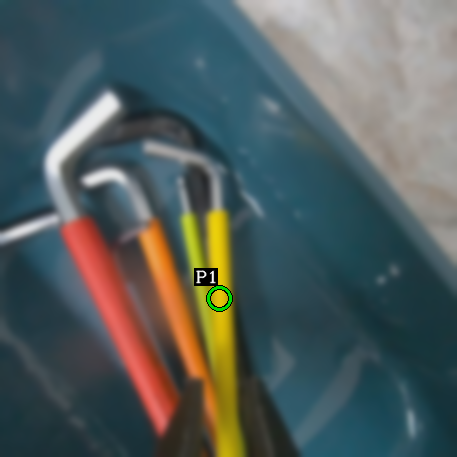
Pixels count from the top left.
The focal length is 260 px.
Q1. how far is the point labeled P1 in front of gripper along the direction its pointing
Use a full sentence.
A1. The approach depth from the fingertips to the point labeled P1 is about 1.9 centimetres.

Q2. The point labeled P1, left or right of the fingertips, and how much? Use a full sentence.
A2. The arm's lateral step to align the jaws with the point labeled P1 is 0.3 centimetres left.

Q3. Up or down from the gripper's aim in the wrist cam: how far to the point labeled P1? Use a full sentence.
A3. In the eye-in-hand camera, the up/down gap between the gripper's aim and the point labeled P1 is 2.3 centimetres up.

